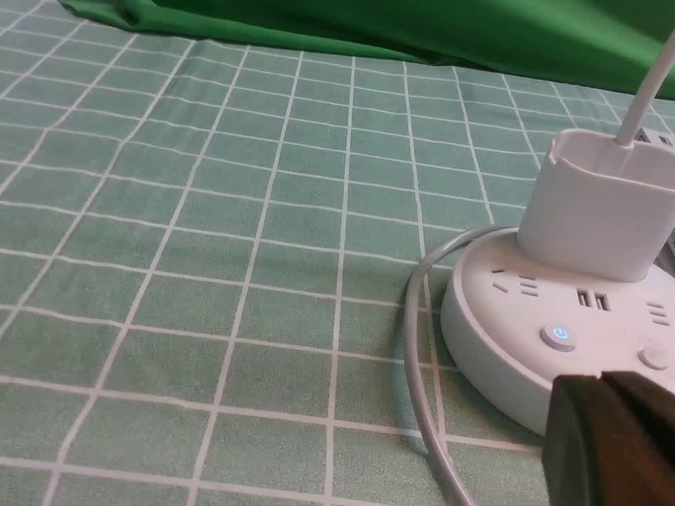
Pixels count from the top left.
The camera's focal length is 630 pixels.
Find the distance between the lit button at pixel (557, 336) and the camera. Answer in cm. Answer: 28.0 centimeters
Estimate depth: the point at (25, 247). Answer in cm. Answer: 34.0 centimeters
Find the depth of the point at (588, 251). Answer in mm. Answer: 316 millimeters
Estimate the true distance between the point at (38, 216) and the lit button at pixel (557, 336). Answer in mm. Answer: 283 millimeters
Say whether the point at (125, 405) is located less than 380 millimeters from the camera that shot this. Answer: Yes
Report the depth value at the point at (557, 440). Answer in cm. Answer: 10.8 centimeters
